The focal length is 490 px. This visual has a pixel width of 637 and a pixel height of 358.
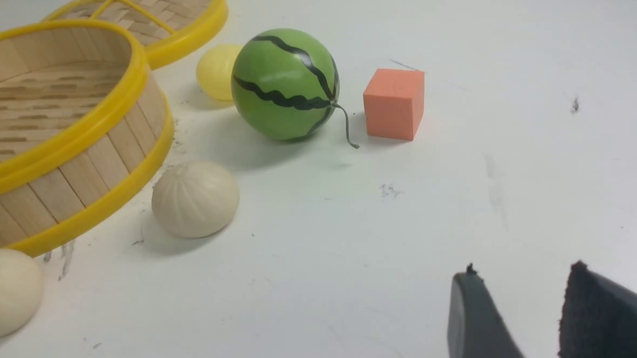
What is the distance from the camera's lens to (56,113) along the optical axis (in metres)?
0.40

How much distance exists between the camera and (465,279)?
10.5cm

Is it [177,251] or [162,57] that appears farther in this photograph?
[162,57]

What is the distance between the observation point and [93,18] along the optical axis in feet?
1.68

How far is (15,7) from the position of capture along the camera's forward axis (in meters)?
0.66

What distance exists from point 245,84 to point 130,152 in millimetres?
94

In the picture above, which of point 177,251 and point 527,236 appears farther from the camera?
point 177,251

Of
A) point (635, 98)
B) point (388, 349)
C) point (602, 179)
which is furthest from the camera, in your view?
point (635, 98)

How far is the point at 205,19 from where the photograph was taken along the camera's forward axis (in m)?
0.51

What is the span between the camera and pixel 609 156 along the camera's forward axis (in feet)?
1.01

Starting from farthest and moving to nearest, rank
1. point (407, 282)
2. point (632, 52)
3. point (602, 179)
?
point (632, 52) → point (602, 179) → point (407, 282)

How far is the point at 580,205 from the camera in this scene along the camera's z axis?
283 mm

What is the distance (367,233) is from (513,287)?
87 mm

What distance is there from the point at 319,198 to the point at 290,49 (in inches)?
3.91

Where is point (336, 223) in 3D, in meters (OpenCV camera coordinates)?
(0.011, 0.028, 0.304)

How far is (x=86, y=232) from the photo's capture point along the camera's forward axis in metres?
0.33

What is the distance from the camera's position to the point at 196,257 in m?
0.30

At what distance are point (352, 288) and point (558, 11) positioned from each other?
0.34 metres

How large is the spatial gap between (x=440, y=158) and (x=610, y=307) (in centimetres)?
24.5

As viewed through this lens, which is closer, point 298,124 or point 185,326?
point 185,326

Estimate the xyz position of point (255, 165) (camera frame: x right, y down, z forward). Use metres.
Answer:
(-0.046, -0.010, 0.357)

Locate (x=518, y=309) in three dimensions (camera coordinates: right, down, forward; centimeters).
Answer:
(10.1, 6.6, 24.4)
